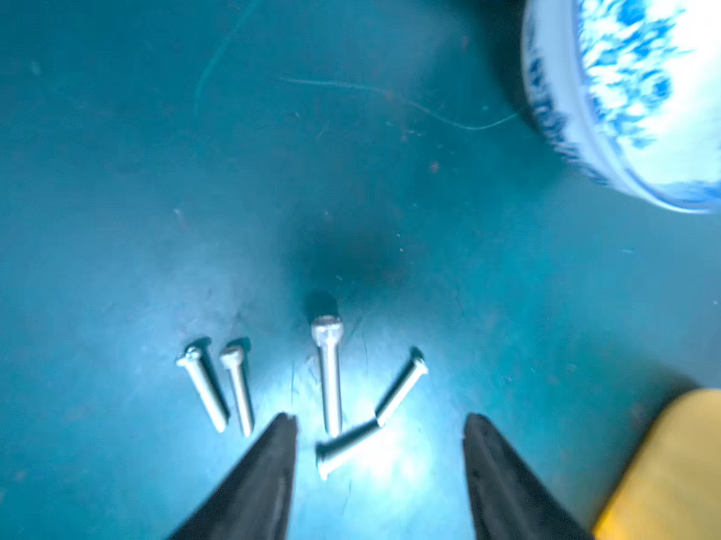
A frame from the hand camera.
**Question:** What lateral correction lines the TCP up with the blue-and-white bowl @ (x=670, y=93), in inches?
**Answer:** Maybe 5.0 in to the right.

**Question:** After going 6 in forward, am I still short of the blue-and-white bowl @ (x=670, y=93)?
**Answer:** No

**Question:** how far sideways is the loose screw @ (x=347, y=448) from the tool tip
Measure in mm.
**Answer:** Roughly 15 mm to the left.

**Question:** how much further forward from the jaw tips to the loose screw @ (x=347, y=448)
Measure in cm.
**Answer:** 2.2 cm in the pointing direction.

